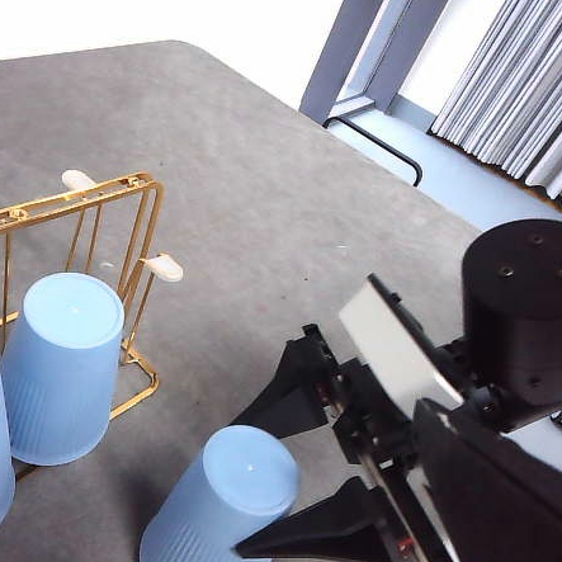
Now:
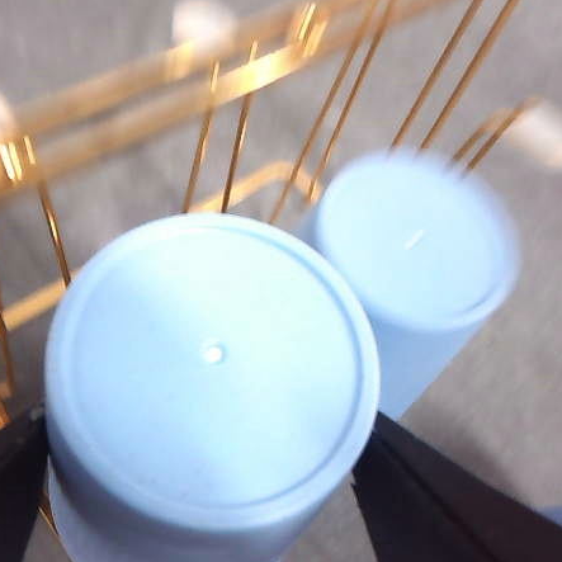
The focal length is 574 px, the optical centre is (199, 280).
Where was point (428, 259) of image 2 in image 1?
[80, 317]
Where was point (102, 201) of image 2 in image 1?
out of view
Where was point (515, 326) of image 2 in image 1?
[217, 393]
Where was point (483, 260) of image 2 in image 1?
[109, 318]
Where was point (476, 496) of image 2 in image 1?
on the gripper
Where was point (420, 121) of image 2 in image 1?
hidden
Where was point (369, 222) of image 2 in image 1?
[52, 300]
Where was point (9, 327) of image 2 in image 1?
out of view
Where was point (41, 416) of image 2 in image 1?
on the gripper
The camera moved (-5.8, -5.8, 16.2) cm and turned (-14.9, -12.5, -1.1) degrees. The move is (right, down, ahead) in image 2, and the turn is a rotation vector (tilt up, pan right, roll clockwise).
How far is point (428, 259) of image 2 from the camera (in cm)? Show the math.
In image 1: (80, 317)
Lens distortion: small
With the camera's turn undone = (80, 317) rotated by (14.9, 12.5, 1.1) degrees = (207, 165)
Shift in x = 207 - 428 = -221 px
Pixels from centre = 207 - 199 = 8 px
Depth = (focal length * move right - pixels from centre * move ahead) / shift = (574 * (-5.8) - 8 * 16.2) / (-221) = (-3329.2 - 129.6) / (-221) = -3458.8 / (-221) = 15.7 cm
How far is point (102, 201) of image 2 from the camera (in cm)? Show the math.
In image 1: out of view, so can't triangulate
Depth by eye ≈ 34.3 cm
